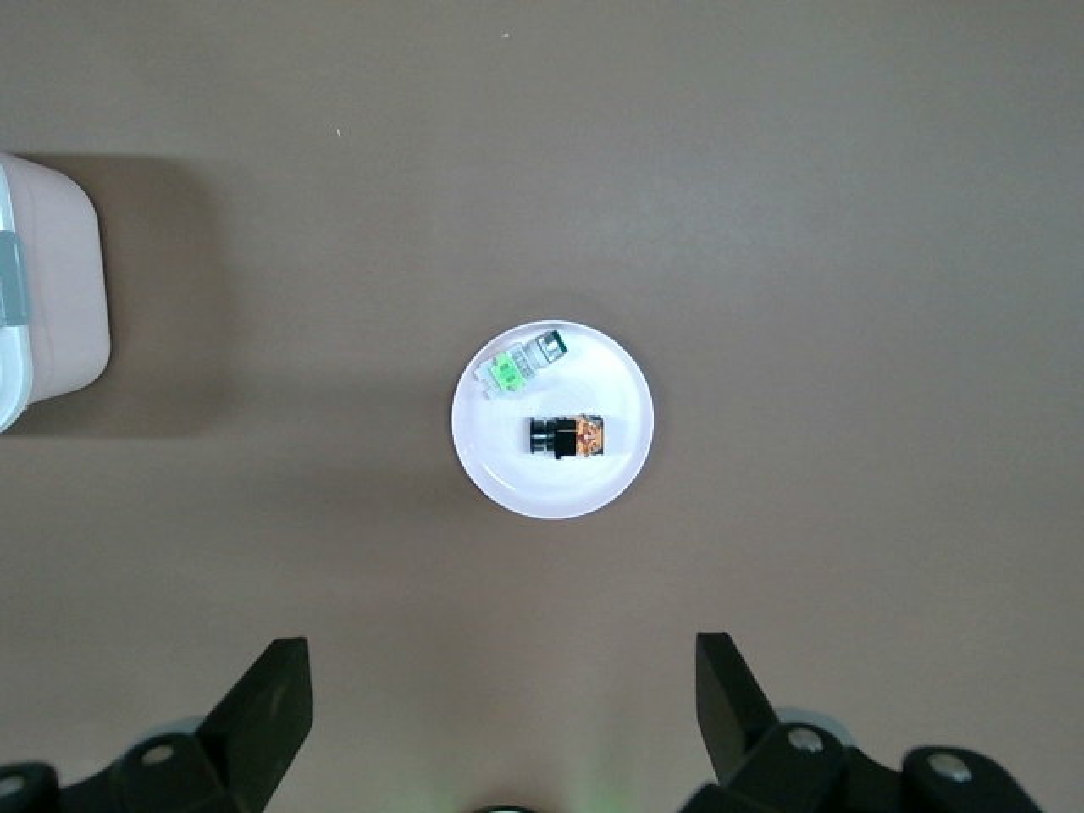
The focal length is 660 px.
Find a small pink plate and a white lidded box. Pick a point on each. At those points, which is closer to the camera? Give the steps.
Small pink plate: pixel (559, 488), depth ~ 62.5 cm
White lidded box: pixel (51, 288), depth ~ 51.2 cm
Depths: 51.2 < 62.5
Closer to the camera: white lidded box
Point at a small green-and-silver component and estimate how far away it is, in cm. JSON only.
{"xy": [517, 370], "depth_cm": 57.9}
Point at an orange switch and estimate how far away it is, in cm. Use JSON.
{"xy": [566, 437], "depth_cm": 60.3}
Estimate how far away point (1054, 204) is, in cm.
57.5
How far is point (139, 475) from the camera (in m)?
0.631
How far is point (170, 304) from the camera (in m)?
0.602
